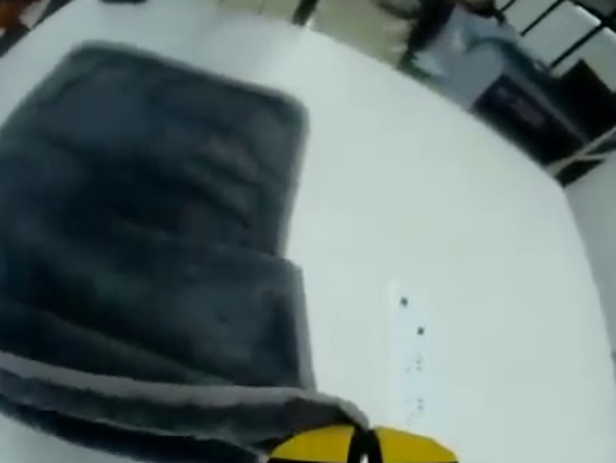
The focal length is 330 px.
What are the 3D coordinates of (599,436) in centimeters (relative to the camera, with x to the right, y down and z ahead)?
(49.7, 34.4, 32.9)

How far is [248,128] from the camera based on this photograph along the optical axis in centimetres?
32.4

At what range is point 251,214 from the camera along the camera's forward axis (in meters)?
0.28

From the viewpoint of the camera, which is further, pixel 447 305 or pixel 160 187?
pixel 447 305

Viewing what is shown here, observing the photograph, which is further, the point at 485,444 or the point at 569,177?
the point at 569,177

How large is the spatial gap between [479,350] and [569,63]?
4.37 m

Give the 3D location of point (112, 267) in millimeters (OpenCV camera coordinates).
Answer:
(-138, 21, 207)

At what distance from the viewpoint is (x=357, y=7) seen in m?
2.98

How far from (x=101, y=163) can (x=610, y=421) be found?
2.825 feet

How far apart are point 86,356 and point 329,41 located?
57.6cm

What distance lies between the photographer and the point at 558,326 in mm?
407

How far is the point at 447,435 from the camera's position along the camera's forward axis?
0.25m

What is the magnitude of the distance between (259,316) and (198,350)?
2.08 inches

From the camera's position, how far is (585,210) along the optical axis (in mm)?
1856

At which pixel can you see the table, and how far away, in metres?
(462, 277), 0.360 metres

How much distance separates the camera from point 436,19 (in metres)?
2.27

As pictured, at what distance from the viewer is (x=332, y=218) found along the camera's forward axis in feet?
1.06

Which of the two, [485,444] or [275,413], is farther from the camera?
[485,444]
